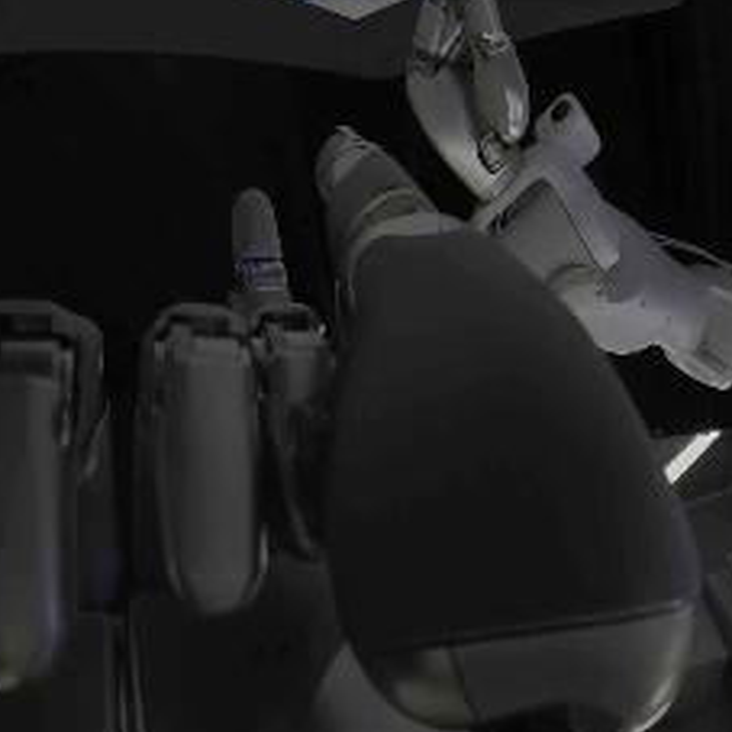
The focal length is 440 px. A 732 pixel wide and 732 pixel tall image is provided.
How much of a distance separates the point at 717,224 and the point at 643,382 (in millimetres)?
490

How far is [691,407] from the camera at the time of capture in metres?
1.237

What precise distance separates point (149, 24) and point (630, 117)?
139.9cm

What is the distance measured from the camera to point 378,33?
1.638ft

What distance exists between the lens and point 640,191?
47.04 inches

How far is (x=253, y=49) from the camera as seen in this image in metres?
0.443

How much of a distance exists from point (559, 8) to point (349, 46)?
0.313 meters

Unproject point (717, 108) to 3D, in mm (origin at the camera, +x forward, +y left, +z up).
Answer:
(985, -1118, 600)

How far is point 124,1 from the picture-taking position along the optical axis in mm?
242

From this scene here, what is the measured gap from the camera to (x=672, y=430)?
1.277 m

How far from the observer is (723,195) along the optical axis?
1.062 meters

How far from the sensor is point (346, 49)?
54.7 centimetres

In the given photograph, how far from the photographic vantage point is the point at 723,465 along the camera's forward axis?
2.282m

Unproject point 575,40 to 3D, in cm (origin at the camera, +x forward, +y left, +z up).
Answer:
(100.9, -62.0, 73.2)

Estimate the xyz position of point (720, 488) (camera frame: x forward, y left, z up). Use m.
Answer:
(2.335, -2.374, -0.745)
